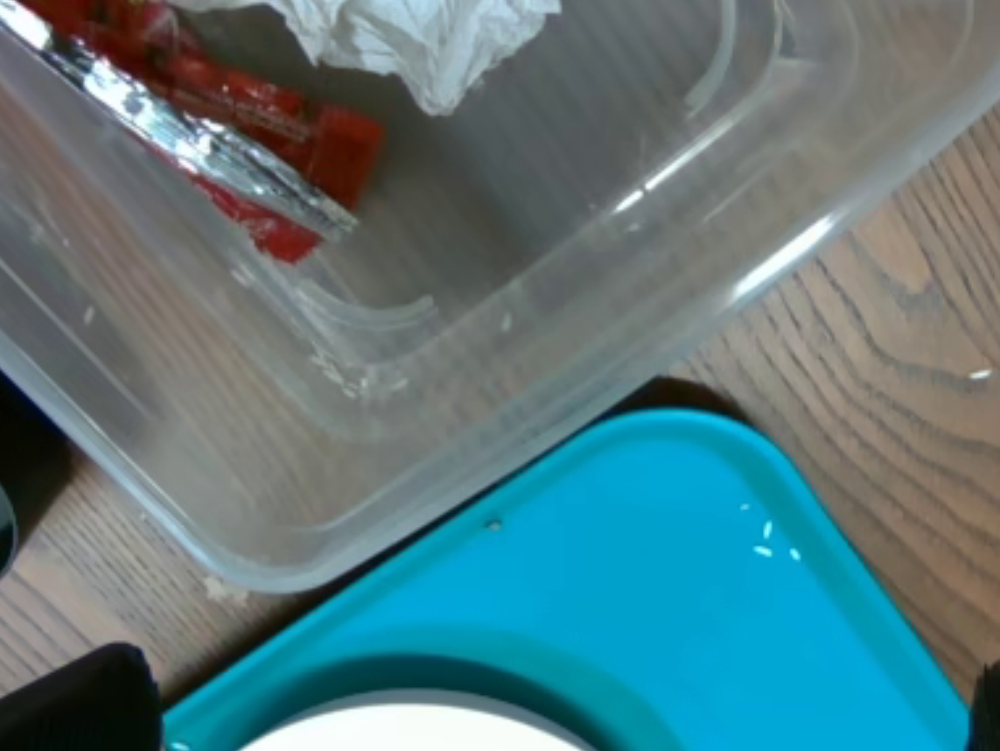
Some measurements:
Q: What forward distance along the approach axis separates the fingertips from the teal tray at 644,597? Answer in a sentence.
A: The teal tray at 644,597 is 15.7cm ahead.
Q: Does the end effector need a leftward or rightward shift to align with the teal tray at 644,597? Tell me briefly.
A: Easy: right.
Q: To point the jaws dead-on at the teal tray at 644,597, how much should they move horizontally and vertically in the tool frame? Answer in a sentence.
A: It's 2.6cm to the right and 11.7cm down in the gripper's frame.
